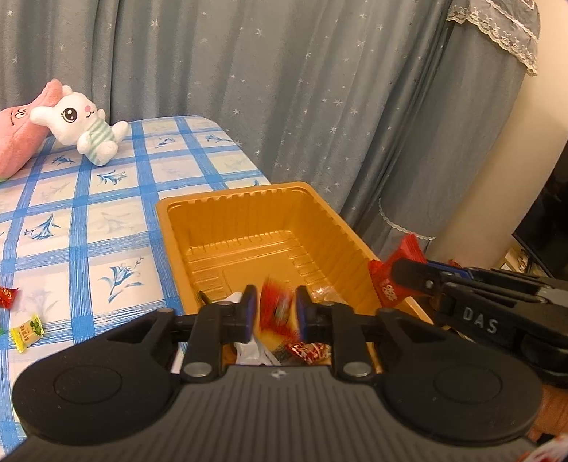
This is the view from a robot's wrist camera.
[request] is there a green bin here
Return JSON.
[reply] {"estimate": false}
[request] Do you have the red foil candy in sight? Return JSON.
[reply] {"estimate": true}
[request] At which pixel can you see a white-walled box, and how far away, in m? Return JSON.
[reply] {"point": null, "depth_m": null}
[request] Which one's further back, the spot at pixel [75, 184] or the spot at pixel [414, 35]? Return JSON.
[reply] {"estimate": "spot at pixel [414, 35]"}
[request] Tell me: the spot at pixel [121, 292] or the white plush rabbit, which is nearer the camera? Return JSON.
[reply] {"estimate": "spot at pixel [121, 292]"}
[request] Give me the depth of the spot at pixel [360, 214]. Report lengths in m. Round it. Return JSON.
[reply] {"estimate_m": 1.49}
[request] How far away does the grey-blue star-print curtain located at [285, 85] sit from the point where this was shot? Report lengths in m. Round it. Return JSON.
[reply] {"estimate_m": 0.82}
